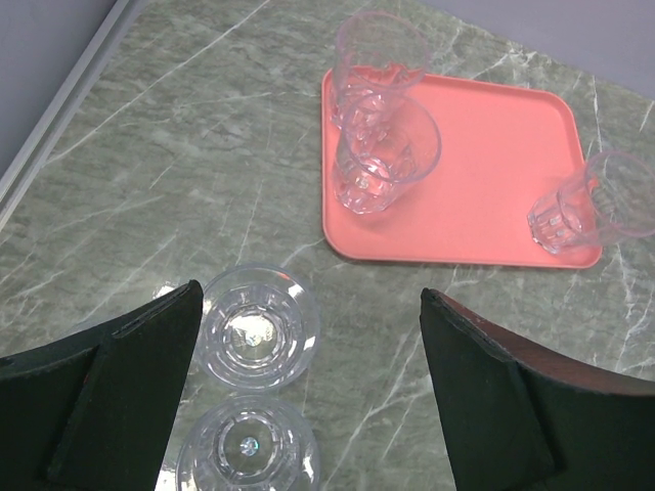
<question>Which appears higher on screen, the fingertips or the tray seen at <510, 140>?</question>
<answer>the tray seen at <510, 140></answer>
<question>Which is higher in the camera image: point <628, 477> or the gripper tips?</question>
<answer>the gripper tips</answer>
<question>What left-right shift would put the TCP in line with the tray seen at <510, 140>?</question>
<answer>21.3cm right</answer>
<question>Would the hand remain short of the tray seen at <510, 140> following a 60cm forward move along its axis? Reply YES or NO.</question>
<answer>NO</answer>
